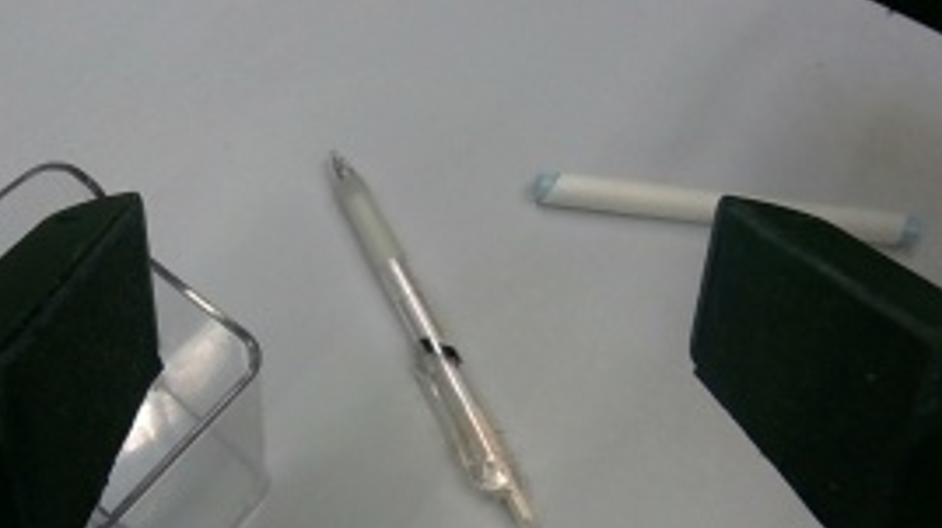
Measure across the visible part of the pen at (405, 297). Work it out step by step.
True size: about 14.5 cm
Edges: (334, 155), (517, 521)
Size in pixels = sqrt((517 - 334)^2 + (521 - 155)^2) = 409 px
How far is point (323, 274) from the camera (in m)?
0.268
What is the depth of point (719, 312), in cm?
10.2
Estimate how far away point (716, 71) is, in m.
0.336
